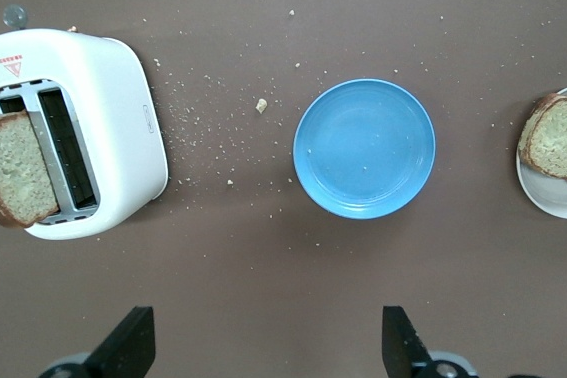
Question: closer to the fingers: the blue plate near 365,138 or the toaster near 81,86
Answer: the toaster

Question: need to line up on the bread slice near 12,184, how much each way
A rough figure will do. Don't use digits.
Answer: twenty-five centimetres left / three centimetres up

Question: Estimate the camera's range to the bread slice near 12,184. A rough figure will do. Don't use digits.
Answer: thirty-six centimetres

